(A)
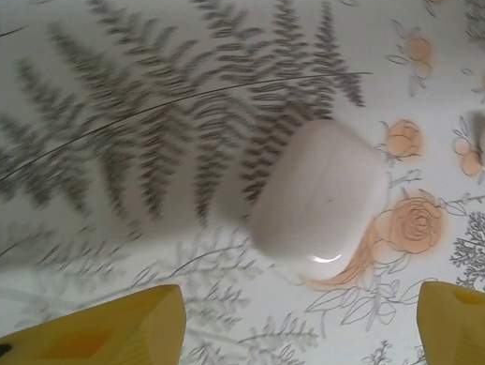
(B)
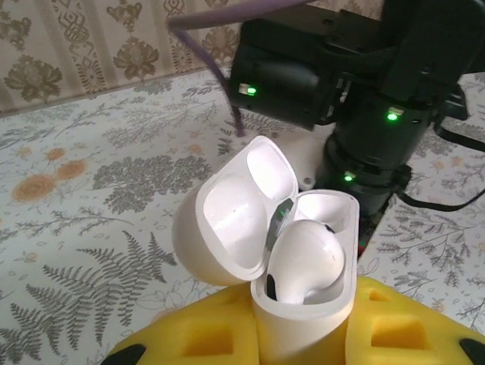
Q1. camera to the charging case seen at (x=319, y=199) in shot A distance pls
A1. 13.8 cm

